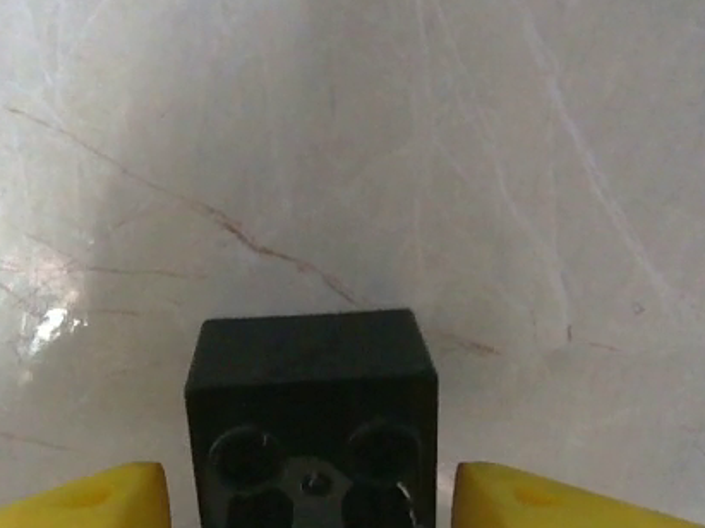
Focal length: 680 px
Q1. What depth does the camera see the spot at (x=445, y=343) at? Measure in cm.
A1. 10.4 cm.

Q2. What's the depth of the spot at (x=537, y=90) in this frame? Measure in cm.
A2. 9.2 cm.

Q3. Between the spot at (x=239, y=498) and the spot at (x=558, y=420), which is at greater depth?
A3. The spot at (x=558, y=420).

Q4. What's the range from the camera to the spot at (x=302, y=458)? Measure in cm.
A4. 8.6 cm.

